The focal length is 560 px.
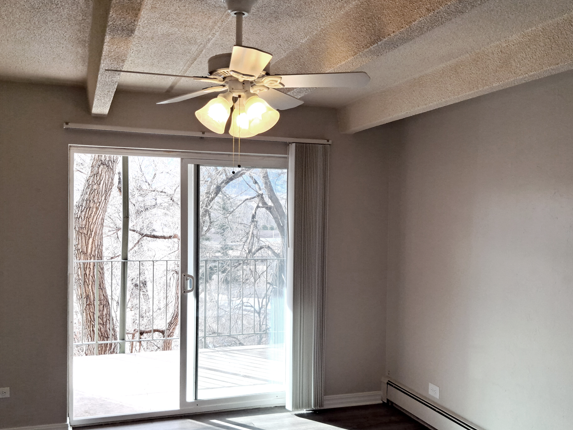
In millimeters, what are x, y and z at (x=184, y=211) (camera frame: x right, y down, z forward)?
(-781, -26, 4298)

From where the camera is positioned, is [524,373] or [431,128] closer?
[524,373]

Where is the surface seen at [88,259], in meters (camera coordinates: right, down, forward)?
(-2.17, 0.49, 6.15)

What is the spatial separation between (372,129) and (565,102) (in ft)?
5.84

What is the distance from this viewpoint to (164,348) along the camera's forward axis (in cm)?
637

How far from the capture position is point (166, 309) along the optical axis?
6.30 m

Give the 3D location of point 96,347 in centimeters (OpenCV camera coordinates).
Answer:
(-208, 146, 612)

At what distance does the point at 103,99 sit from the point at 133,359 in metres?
3.41

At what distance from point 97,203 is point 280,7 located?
4.52m

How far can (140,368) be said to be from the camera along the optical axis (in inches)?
222

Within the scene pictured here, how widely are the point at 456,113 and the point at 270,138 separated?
138 cm

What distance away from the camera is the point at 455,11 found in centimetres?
199

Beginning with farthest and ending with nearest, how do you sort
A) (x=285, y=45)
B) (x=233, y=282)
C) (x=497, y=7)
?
(x=233, y=282) → (x=285, y=45) → (x=497, y=7)

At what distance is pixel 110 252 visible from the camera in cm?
634

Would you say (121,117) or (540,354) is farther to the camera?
(121,117)

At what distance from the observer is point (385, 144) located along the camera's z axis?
4673 millimetres

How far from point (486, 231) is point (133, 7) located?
257 centimetres

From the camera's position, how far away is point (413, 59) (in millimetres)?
3153

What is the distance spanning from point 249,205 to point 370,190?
3.32 ft

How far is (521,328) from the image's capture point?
3.27 m

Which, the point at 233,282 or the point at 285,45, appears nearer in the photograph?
the point at 285,45

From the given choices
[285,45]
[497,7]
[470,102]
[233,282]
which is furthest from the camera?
[233,282]

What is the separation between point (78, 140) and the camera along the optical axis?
3954mm
